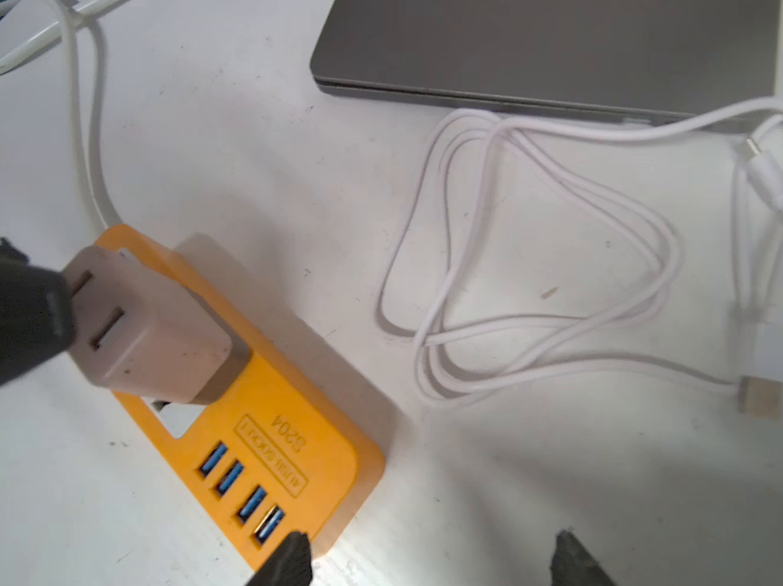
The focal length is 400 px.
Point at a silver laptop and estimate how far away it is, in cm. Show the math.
Position in the image: (650, 49)
Endpoints: (314, 50), (776, 50)
Size in the image = 776 - 314 = 462 px
Physical size ≈ 21.3 cm
Depth = focal length * physical size / size in the image = 400 * 21.3 / 462 = 18.4 cm
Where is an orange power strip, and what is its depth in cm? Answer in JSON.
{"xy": [277, 463], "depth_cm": 13.6}
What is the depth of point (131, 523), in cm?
17.0
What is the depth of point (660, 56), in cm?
17.6
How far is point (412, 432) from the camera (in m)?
0.16
